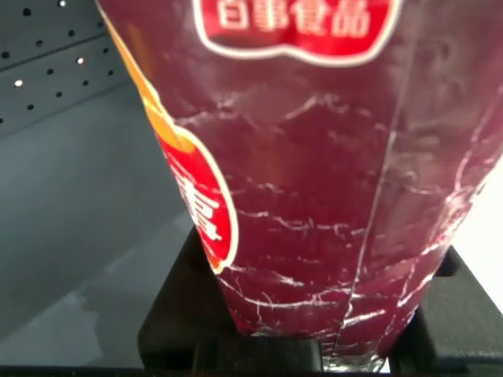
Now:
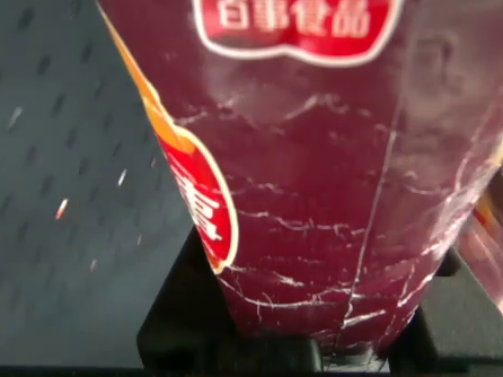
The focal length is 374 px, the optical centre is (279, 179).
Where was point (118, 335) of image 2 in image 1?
[55, 164]
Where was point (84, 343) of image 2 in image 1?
[19, 168]
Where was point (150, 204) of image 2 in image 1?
[91, 46]
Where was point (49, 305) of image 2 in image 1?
out of view
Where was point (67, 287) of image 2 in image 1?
[3, 115]
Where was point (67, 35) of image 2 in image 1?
out of view
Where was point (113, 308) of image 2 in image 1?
[51, 143]
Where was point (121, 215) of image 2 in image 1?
[58, 48]
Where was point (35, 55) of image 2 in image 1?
out of view
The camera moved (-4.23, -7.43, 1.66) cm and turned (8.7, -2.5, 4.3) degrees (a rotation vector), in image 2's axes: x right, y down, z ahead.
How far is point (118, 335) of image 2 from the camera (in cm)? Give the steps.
In image 1: (55, 164)
Lens distortion: small
With the camera's turn undone = (55, 164) rotated by (-8.7, 2.5, -4.3) degrees = (76, 237)
Disparity in y = 237 − 335 = -98 px
Pixels from centre = 237 − 179 = 58 px
Depth = (focal length × move down − pixels from centre × move ahead) / disparity = (374 × (-7.43) − 58 × 1.66) / (-98) = (-2778.82 − 96.28) / (-98) = -2875.1 / (-98) = 29.3 cm
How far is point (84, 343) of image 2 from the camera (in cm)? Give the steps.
In image 1: (19, 168)
Lens distortion: small
With the camera's turn undone = (19, 168) rotated by (-8.7, 2.5, -4.3) degrees = (42, 243)
Disparity in y = 243 − 343 = -100 px
Pixels from centre = 243 − 179 = 64 px
Depth = (focal length × move down − pixels from centre × move ahead) / disparity = (374 × (-7.43) − 64 × 1.66) / (-100) = (-2778.82 − 106.24) / (-100) = -2885.06 / (-100) = 28.9 cm
